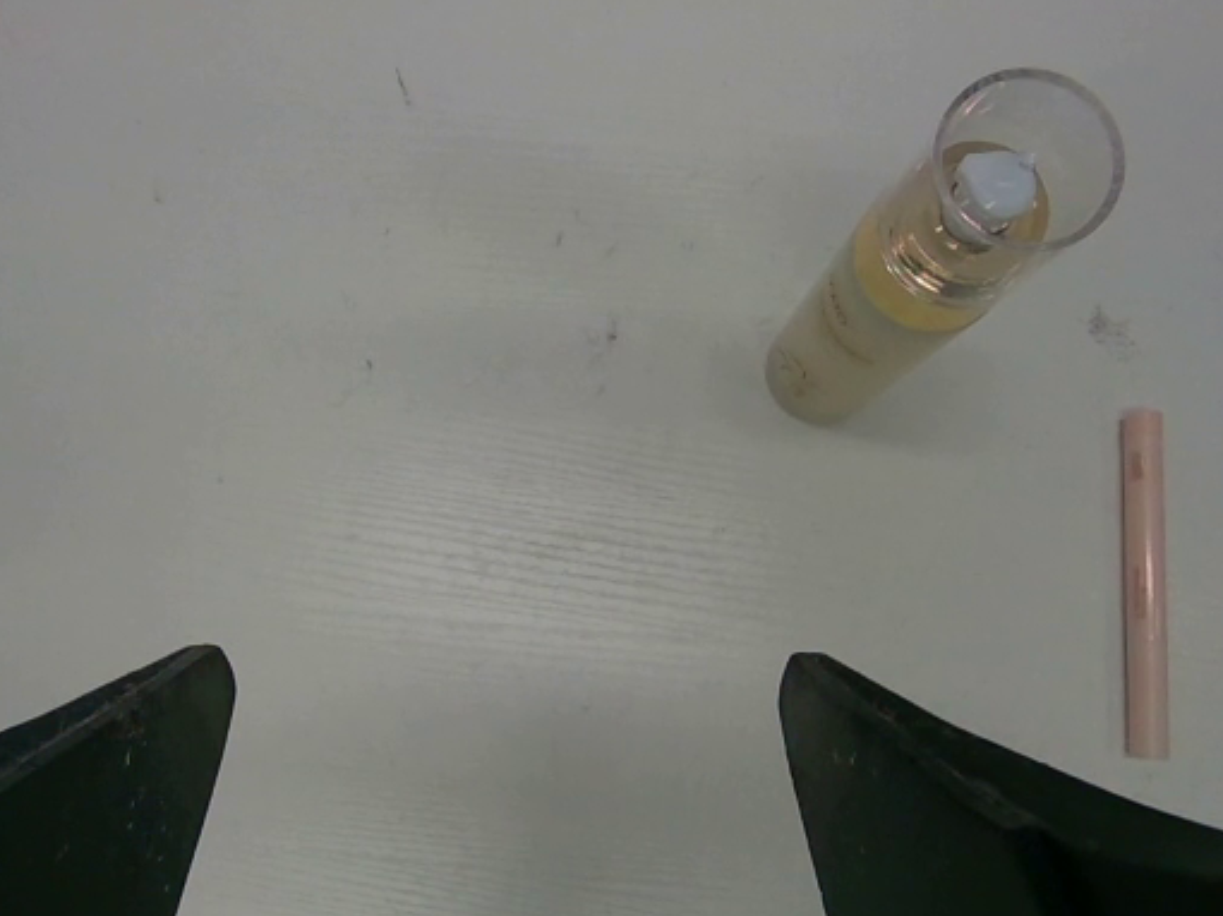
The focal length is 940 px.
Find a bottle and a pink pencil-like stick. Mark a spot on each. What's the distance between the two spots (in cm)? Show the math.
Bottle: at (1020, 176), depth ≈ 20.5 cm
Pink pencil-like stick: at (1142, 425), depth ≈ 35.1 cm
Offset in the image plane ≈ 12.6 cm
Depth offset = 35.1 − 20.5 = 14.6 cm
Total distance = √(offset in the image plane² + depth offset²) = √(12.6² + 14.6²) = 19.3 cm
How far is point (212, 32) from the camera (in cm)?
38.1
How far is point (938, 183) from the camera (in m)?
0.209
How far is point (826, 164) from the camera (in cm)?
36.9
